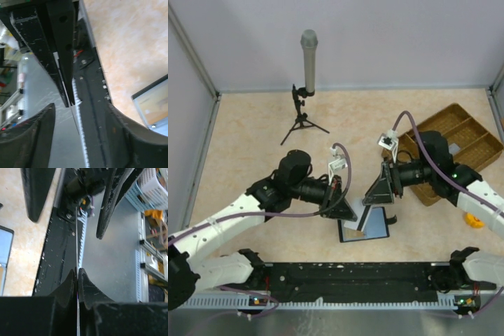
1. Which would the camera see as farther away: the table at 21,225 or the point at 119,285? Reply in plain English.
The point at 119,285 is further away.
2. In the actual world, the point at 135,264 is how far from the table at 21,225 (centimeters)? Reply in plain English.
Looks like 54.7 centimeters.
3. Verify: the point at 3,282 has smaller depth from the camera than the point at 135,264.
yes
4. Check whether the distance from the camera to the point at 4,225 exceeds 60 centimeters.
no
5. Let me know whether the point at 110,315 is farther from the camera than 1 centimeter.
yes
